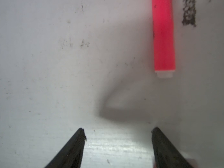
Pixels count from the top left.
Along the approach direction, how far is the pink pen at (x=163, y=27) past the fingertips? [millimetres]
24 millimetres
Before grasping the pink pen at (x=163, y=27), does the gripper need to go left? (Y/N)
N
